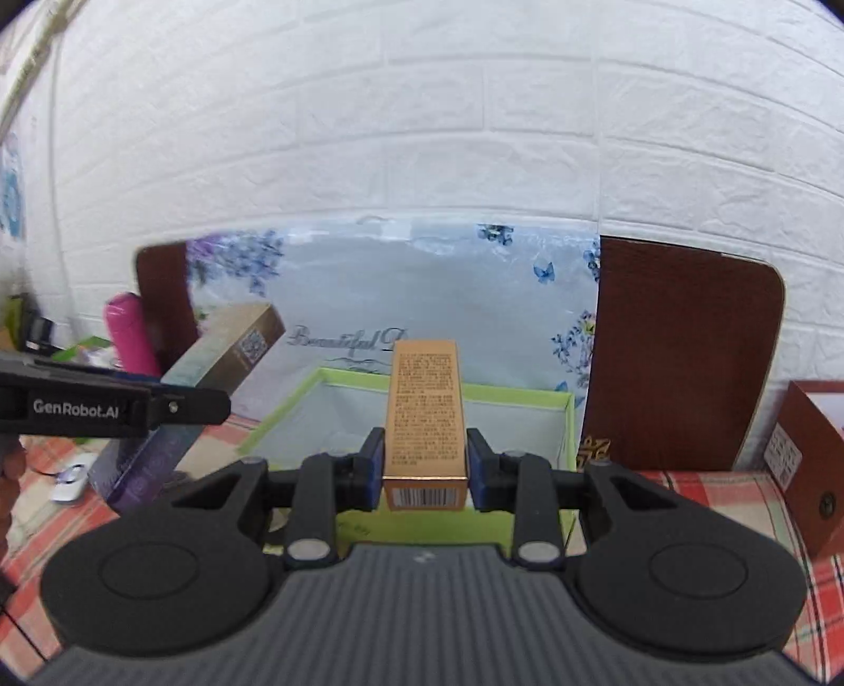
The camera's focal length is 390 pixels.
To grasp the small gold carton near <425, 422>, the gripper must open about 2.8 cm.
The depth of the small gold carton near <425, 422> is 13.7 cm.
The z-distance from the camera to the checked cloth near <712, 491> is 31.0 cm.
